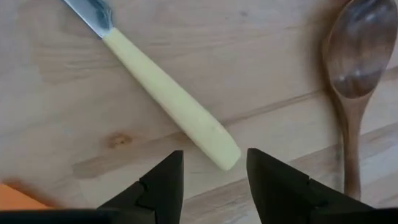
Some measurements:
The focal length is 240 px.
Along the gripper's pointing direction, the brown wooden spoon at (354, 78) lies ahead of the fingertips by 2.5 inches.
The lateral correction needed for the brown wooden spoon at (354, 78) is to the right.
